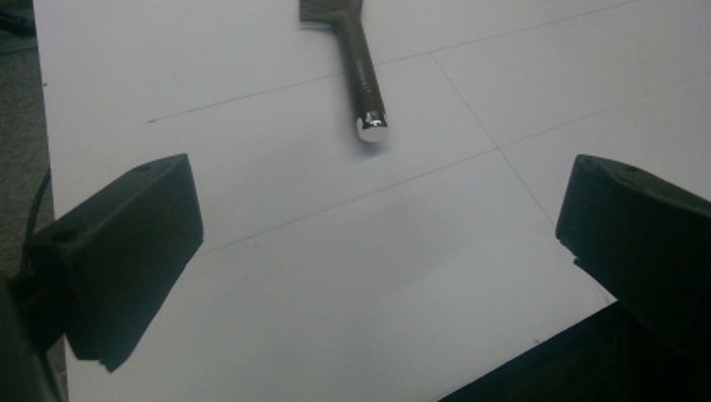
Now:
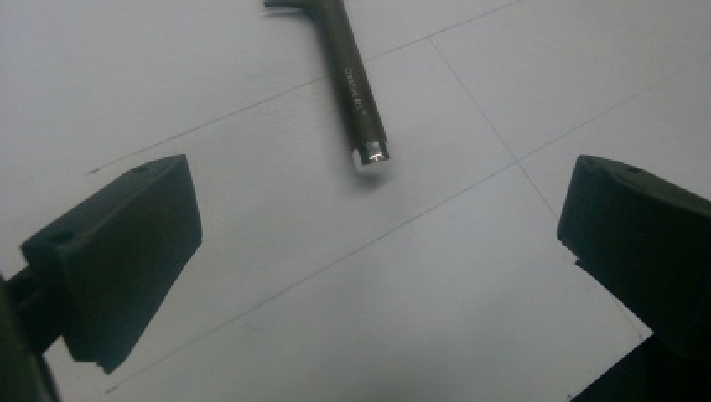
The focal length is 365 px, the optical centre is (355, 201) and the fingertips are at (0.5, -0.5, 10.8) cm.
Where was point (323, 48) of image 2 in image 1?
[342, 54]
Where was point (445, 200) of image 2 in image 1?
[432, 170]
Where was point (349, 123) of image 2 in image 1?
[356, 100]
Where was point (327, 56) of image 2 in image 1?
[345, 55]
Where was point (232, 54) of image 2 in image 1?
[270, 52]
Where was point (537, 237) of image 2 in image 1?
[514, 210]
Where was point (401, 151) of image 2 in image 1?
[397, 130]
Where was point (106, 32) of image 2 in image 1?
[175, 30]
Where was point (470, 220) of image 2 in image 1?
[453, 188]
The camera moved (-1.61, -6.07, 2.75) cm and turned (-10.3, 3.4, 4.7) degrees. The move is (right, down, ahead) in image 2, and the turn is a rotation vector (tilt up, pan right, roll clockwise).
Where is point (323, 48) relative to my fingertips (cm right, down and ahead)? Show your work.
Match in image 1: (342, 54)
Lens distortion: small
With the camera's turn undone = (342, 54) rotated by (10.3, -3.4, -4.7) degrees = (302, -27)
Disparity in y = -27 − 48 = -75 px
Pixels from centre = -27 − 201 = -228 px
Depth = (focal length × move down − pixels from centre × move ahead) ÷ disparity = (365 × (-6.07) − (-228) × 2.75) ÷ (-75) = (-2215.55 − (-627)) ÷ (-75) = -1588.55 ÷ (-75) = 21.2 cm
Right of the camera = (x − centre x) × depth ÷ focal length = (323 − 355) × 21.2 ÷ 365 = -1.9 cm
Down from the camera = (y − centre y) × depth ÷ focal length = (48 − 201) × 21.2 ÷ 365 = -8.9 cm
From the fingertips = (right, down, depth) − fingertips = (-1.9, -8.9, 21.2) − (0.5, -0.5, 10.8) = (-2.4, -8.4, 10.4) cm
Between the fingers? no
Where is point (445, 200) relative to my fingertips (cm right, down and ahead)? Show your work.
Match in image 1: (432, 170)
Lens distortion: small
With the camera's turn undone = (432, 170) rotated by (10.3, -3.4, -4.7) degrees = (406, 97)
Disparity in y = 97 − 200 = -103 px
Pixels from centre = 97 − 201 = -104 px
Depth = (focal length × move down − pixels from centre × move ahead) ÷ disparity = (365 × (-6.07) − (-104) × 2.75) ÷ (-103) = (-2215.55 − (-286)) ÷ (-103) = -1929.55 ÷ (-103) = 18.7 cm
Right of the camera = (x − centre x) × depth ÷ focal length = (445 − 355) × 18.7 ÷ 365 = 4.6 cm
Down from the camera = (y − centre y) × depth ÷ focal length = (200 − 201) × 18.7 ÷ 365 = -0.1 cm
From the fingertips = (right, down, depth) − fingertips = (4.6, -0.1, 18.7) − (0.5, -0.5, 10.8) = (4.1, 0.4, 7.9) cm
Between the fingers? no
